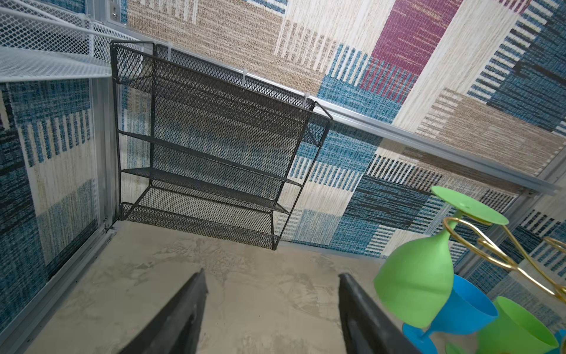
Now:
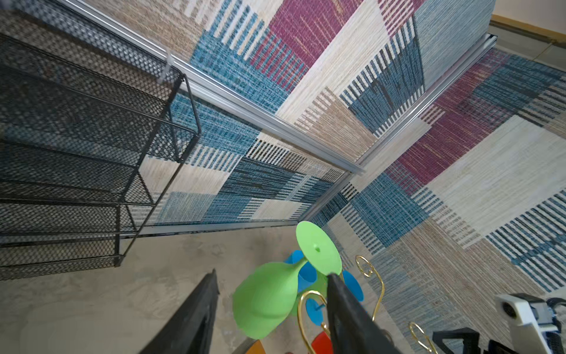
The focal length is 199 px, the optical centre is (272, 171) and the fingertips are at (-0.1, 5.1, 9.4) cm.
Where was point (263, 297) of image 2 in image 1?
[409, 267]
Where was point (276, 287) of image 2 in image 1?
[424, 256]
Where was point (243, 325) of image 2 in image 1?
[389, 301]
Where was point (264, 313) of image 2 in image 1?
[414, 283]
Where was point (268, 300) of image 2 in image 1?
[417, 269]
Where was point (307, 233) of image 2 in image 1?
[451, 195]
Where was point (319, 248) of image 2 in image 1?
[469, 207]
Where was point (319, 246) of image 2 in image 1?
[468, 206]
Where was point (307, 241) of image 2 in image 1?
[451, 200]
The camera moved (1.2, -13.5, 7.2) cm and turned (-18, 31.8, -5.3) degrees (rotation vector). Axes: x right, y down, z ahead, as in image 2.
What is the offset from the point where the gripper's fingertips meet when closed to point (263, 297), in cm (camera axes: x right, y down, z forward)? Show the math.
Same point in image 1: (409, 267)
Lens distortion: small
Corrected for the turn = (409, 267) rotated by (18, -31.8, 5.3) degrees = (272, 193)
Disparity in y = 193 - 297 = -104 px
Pixels from centre = 193 - 171 = 22 px
Depth = (focal length * move down - pixels from centre * move ahead) / disparity = (199 * (-13.5) - 22 * 7.2) / (-104) = (-2686.5 - 158.4) / (-104) = -2844.9 / (-104) = 27.4 cm
Right of the camera ≈ -1.2 cm
Down from the camera ≈ 16.3 cm
From the fingertips = (right, down, depth) - fingertips = (-1.2, 16.3, 27.4) - (-0.1, 5.1, 9.4) = (-1.1, 11.2, 18.0) cm
Would closing now pinch that exact spot? no
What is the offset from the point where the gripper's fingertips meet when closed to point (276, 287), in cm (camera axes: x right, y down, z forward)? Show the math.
Same point in image 1: (424, 256)
Lens distortion: small
Corrected for the turn = (424, 256) rotated by (18, -31.8, 5.3) degrees = (283, 184)
Disparity in y = 184 - 287 = -103 px
Pixels from centre = 184 - 171 = 13 px
Depth = (focal length * move down - pixels from centre * move ahead) / disparity = (199 * (-13.5) - 13 * 7.2) / (-103) = (-2686.5 - 93.6) / (-103) = -2780.1 / (-103) = 27.0 cm
Right of the camera ≈ 0.6 cm
Down from the camera ≈ 14.8 cm
From the fingertips = (right, down, depth) - fingertips = (0.6, 14.8, 27.0) - (-0.1, 5.1, 9.4) = (0.7, 9.7, 17.6) cm
Would closing now pinch that exact spot? no
